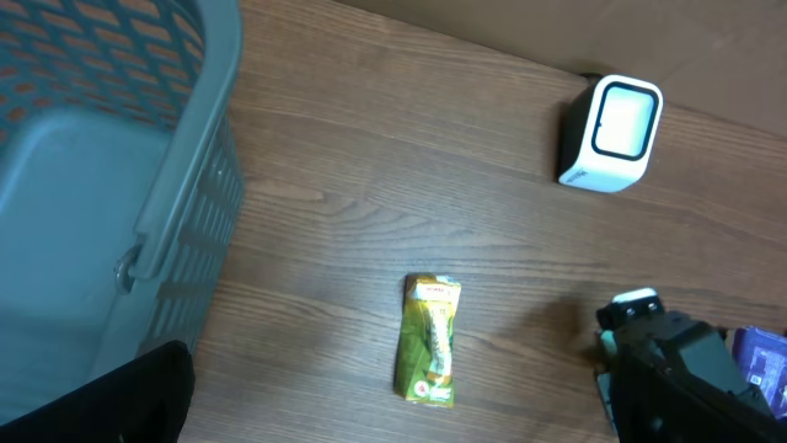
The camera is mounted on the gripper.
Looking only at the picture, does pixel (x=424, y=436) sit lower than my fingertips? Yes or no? Yes.
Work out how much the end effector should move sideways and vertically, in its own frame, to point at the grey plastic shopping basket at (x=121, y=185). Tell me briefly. Shift 11.5 inches to the left and 3.1 inches down.
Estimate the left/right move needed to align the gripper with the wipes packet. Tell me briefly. For the wipes packet: 1.2 inches to the right.
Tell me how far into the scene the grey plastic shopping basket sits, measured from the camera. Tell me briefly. Maybe 16.6 inches.
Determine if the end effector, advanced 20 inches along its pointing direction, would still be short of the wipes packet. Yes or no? no
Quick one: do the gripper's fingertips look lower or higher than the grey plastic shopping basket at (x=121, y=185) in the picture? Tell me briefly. In the picture, the gripper's fingertips appear lower than the grey plastic shopping basket at (x=121, y=185).
